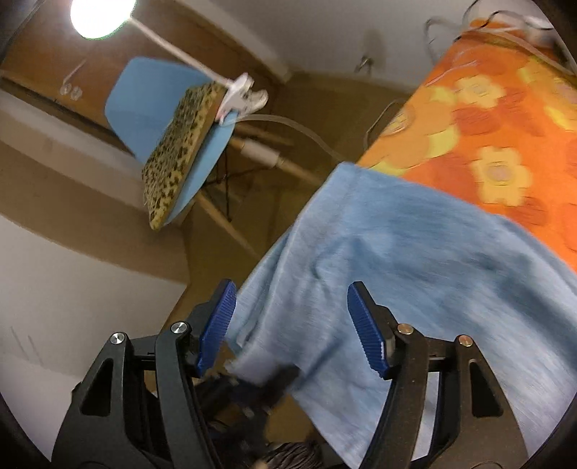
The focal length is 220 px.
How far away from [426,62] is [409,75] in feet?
0.369

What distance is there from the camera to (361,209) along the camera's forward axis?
0.197 m

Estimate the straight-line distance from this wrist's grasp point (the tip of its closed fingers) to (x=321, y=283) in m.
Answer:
0.070

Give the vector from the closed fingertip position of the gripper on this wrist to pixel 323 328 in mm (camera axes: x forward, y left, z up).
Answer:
(53, -28, -51)

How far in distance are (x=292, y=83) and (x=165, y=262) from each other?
1247 millimetres

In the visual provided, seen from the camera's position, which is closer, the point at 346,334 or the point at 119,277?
the point at 346,334

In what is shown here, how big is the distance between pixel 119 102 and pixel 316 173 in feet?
2.419

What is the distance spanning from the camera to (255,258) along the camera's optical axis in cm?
81.1

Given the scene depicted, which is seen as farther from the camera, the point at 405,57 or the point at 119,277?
the point at 119,277

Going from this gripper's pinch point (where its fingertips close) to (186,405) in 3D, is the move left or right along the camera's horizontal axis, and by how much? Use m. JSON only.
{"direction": "left", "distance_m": 0.028}

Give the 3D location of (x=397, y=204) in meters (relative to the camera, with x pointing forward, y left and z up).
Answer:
(0.170, -0.090, 0.021)

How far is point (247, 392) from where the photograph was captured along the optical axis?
12.5cm

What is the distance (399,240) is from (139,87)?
0.787 meters

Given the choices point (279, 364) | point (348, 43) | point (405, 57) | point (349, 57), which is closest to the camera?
point (279, 364)

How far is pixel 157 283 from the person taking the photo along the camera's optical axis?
97.5 centimetres

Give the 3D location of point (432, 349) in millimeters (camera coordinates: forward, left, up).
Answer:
(62, -53, -45)

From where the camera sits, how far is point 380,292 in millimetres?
160

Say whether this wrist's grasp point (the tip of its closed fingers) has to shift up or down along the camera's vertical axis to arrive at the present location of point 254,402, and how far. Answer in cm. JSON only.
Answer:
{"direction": "down", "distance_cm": 8.1}

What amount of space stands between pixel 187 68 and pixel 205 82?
3.47 inches

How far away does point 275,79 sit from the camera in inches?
42.98

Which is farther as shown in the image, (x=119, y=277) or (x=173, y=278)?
(x=173, y=278)

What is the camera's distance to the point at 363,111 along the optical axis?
2.289 ft

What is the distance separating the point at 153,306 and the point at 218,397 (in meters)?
1.207

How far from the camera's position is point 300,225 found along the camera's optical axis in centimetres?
20.4

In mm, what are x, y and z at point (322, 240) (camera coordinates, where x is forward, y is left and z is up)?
(204, -30, -10)

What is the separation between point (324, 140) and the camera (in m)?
0.783

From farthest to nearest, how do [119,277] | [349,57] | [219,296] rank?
1. [119,277]
2. [349,57]
3. [219,296]
